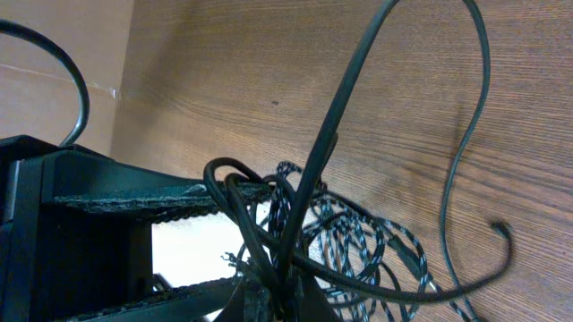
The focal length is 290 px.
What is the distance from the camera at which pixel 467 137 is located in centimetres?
23.5

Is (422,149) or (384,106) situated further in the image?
(384,106)

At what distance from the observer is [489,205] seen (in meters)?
0.223

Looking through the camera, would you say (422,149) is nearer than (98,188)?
No

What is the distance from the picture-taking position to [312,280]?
72 millimetres

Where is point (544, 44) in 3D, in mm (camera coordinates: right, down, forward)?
(188, -84, 208)

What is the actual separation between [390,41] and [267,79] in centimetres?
17.0

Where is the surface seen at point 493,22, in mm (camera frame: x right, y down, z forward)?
(167, -110, 229)

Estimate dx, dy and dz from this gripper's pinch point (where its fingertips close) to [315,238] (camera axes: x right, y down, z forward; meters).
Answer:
(0.033, 0.046, 0.205)

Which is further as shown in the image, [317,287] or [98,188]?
[98,188]

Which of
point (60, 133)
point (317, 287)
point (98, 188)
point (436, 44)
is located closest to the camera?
point (317, 287)

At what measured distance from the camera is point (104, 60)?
71.1cm

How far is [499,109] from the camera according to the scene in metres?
0.223

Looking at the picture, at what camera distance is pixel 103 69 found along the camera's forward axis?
0.715 metres

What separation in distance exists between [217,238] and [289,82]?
0.257 m

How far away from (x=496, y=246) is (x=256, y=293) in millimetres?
230

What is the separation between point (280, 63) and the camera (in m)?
0.381

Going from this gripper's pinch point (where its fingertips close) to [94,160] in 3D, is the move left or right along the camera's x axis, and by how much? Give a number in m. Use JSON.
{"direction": "left", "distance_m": 0.068}

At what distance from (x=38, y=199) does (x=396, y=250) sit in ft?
0.852

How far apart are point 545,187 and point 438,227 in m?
0.078

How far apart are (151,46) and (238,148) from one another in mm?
395

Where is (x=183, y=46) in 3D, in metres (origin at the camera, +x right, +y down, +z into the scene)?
(-0.193, -0.219, 0.553)

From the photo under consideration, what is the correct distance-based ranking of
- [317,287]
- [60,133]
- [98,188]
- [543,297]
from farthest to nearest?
[60,133]
[543,297]
[98,188]
[317,287]

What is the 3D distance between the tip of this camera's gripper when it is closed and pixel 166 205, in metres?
0.048

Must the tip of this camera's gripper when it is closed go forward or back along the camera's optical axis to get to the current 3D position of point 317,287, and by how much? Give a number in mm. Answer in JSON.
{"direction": "back", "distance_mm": 26}

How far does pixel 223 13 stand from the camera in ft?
1.551

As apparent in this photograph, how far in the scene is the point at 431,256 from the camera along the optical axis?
0.248m
